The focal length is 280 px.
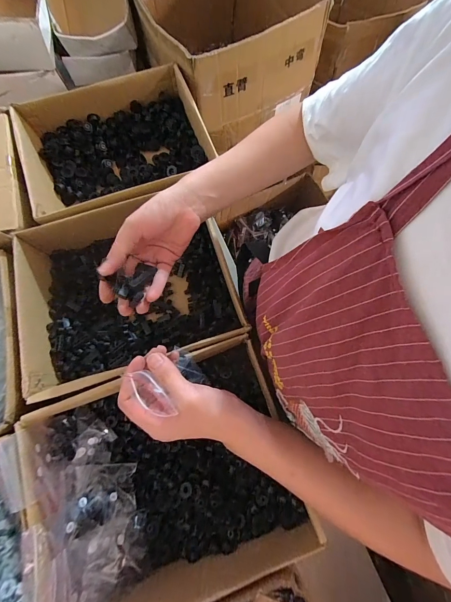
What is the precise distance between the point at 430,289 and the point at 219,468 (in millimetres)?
387

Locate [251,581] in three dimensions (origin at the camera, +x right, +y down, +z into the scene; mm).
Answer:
(28, 295, 346)

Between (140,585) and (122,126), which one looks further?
(122,126)

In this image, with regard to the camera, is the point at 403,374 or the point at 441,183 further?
the point at 403,374

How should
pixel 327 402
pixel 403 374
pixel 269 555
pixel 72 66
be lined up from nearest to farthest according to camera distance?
pixel 403 374 → pixel 327 402 → pixel 269 555 → pixel 72 66

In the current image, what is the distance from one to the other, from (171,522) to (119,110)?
70.9 cm

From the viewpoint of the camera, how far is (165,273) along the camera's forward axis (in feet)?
1.11

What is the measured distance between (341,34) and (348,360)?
87.4 cm

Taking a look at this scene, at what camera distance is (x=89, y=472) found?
0.44 meters

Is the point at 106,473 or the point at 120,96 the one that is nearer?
the point at 106,473

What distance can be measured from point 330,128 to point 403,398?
10.73 inches

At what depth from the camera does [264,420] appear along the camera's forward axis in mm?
327

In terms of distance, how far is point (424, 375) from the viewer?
7.11 inches

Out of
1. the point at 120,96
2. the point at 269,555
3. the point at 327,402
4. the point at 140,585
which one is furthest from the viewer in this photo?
the point at 120,96

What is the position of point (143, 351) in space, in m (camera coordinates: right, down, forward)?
(-0.137, 0.077, 0.488)

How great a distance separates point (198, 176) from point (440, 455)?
1.066 ft

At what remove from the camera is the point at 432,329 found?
16.9cm

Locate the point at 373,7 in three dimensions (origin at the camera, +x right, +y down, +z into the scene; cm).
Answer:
(55.4, -110.4, 91.6)

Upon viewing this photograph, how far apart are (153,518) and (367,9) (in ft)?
5.26

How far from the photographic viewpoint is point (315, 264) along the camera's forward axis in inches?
9.05

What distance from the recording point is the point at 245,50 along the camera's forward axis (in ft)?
1.50

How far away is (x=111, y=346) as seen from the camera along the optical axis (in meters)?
0.48

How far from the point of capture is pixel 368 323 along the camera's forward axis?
0.21 meters
